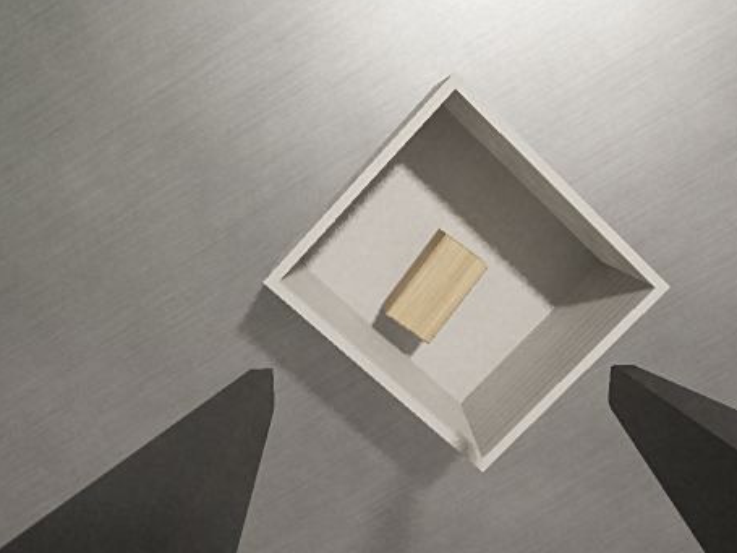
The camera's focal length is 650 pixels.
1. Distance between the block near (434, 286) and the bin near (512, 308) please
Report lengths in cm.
Roughly 4.2 cm.
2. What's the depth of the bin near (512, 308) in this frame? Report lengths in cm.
Roughly 25.9 cm.
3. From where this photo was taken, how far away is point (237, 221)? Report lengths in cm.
Roughly 25.2 cm.
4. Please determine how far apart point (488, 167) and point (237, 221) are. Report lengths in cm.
Roughly 9.9 cm.
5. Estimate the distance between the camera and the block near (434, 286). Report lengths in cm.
Roughly 23.6 cm.
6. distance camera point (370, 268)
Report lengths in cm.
Roughly 25.4 cm.
